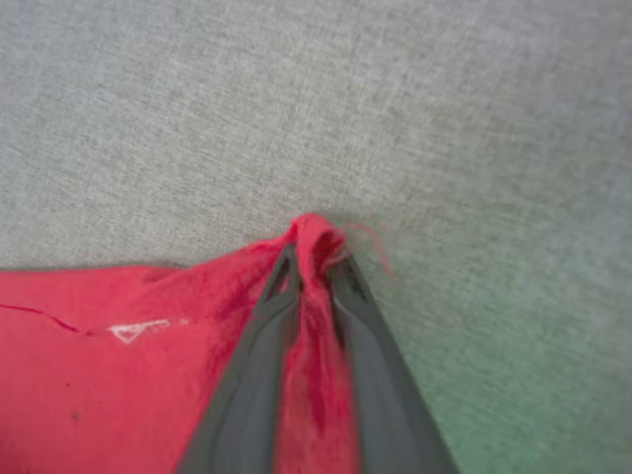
### Guess how far the spot at pixel 500,407 is from the lens.
1. 4 cm 2. 3 cm 3. 9 cm 4. 6 cm
3.

### Guess how far the spot at pixel 429,302 is from the lens.
1. 9 cm 2. 5 cm
1.

### Guess how far the spot at pixel 306,209 is from the lens.
1. 5 cm 2. 38 cm 3. 19 cm 4. 9 cm
4.

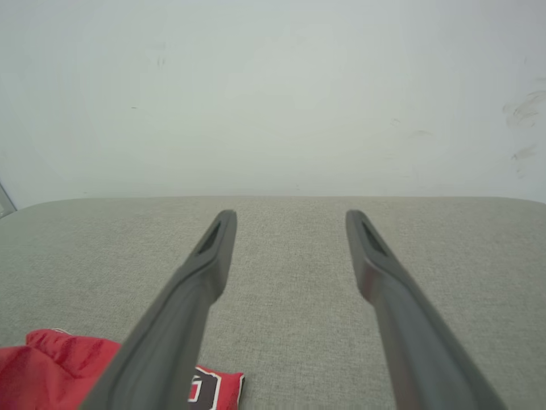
### Guess how far the spot at pixel 437,103 is from the lens.
1. 88 cm 2. 52 cm
2.

### Guess how far the spot at pixel 138,288 is from the lens.
1. 34 cm 2. 13 cm 3. 8 cm 4. 21 cm
1.

### Guess how far the spot at pixel 229,157 is from the lens.
1. 213 cm 2. 374 cm 3. 121 cm 4. 69 cm
4.

